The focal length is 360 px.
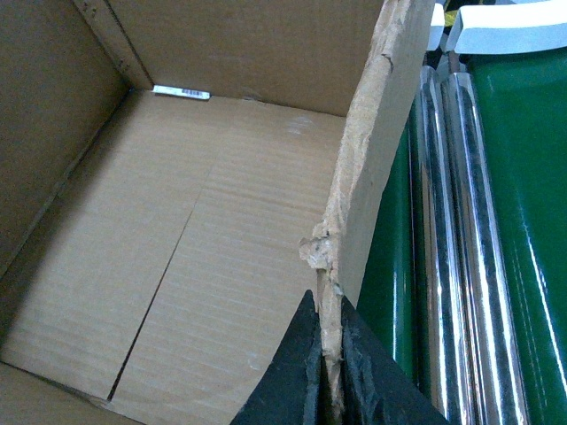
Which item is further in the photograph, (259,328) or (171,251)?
(171,251)

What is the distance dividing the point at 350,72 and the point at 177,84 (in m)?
0.20

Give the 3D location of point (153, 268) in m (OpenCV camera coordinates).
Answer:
(-0.116, 0.041, 0.303)

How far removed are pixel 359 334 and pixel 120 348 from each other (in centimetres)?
25.5

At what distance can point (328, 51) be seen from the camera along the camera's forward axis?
29.8 centimetres

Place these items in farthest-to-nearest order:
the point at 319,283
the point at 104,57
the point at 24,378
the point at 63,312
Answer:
the point at 104,57
the point at 63,312
the point at 24,378
the point at 319,283

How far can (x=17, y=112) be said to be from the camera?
299 millimetres

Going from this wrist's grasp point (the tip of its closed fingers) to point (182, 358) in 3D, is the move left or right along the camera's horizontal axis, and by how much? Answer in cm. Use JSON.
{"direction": "left", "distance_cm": 8.9}

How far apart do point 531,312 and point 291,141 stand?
0.26 m

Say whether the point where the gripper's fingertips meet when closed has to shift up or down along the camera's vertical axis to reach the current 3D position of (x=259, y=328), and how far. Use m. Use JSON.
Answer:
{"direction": "down", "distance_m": 0.061}

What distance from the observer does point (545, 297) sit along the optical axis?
0.937ft

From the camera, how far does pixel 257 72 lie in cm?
34.1

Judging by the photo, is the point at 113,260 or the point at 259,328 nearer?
the point at 259,328

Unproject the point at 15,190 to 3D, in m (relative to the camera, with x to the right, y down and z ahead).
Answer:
(-0.241, -0.026, 0.309)

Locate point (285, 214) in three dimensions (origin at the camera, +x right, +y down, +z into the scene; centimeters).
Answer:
(-0.3, -0.5, 32.1)

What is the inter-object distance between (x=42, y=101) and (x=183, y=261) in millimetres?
196

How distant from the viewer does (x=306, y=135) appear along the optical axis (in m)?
0.36

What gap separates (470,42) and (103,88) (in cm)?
40.7

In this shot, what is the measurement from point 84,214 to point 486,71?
1.511 feet

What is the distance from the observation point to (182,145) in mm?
366

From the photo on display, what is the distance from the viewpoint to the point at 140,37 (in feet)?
1.13

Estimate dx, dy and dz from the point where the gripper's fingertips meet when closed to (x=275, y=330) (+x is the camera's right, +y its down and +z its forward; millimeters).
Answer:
(-19, 62, 172)

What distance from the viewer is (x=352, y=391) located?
2.85 inches

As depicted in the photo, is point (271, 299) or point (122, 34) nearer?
point (271, 299)

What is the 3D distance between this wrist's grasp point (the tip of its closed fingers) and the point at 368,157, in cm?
4.3

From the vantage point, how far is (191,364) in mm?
265

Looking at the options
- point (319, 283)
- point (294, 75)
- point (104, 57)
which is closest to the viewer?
point (319, 283)
